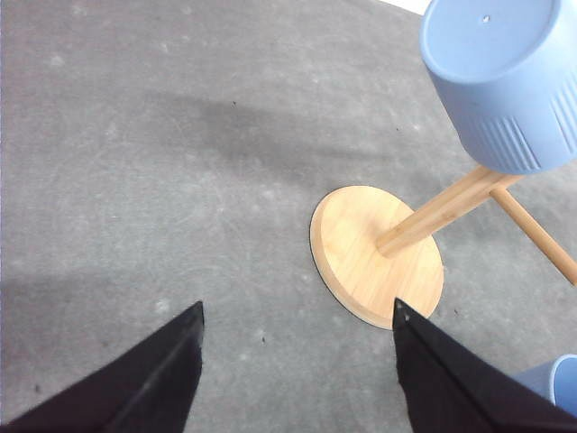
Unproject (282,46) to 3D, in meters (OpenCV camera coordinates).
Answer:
(-0.022, -0.215, 0.521)

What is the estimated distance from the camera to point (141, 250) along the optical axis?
1.019ft

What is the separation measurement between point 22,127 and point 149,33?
17.3 centimetres

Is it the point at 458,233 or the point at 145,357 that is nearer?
the point at 145,357

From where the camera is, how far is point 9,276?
0.865 ft

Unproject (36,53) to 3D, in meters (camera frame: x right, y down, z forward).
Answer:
(-0.227, -0.140, 0.354)

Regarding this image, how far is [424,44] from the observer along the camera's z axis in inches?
7.60

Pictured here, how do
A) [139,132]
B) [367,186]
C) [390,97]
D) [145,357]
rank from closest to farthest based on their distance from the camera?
[145,357] → [139,132] → [367,186] → [390,97]

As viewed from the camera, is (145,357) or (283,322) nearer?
(145,357)

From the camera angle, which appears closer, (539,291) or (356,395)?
(356,395)

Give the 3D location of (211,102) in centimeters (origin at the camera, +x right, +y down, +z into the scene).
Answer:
(-9.0, -11.6, 41.8)

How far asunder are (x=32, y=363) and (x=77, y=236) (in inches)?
3.48

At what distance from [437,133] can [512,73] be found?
429 mm

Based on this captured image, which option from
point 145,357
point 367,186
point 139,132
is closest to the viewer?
point 145,357

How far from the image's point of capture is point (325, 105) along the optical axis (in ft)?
1.65

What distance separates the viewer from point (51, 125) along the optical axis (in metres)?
0.33

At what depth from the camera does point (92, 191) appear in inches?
12.44

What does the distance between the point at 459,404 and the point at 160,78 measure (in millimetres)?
400

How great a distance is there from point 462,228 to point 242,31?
0.36 meters

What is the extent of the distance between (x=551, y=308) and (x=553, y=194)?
0.757ft

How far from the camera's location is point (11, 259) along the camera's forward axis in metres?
0.27

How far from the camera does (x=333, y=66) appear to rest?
0.55 m

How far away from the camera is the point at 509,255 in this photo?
516mm
